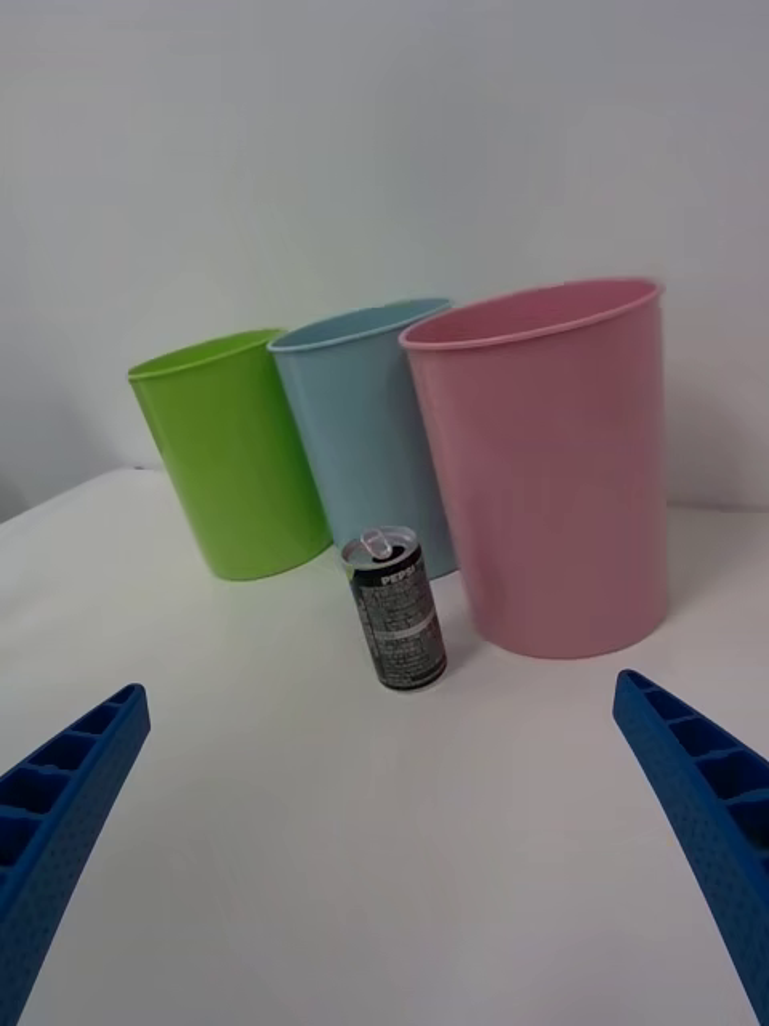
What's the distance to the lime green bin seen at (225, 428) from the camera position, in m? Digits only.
0.58
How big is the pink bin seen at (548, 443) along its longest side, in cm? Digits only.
27
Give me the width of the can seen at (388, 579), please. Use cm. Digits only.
5
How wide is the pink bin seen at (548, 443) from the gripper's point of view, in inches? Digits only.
6
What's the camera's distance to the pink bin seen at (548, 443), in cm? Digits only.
36
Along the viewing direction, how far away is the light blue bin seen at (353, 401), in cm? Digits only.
50
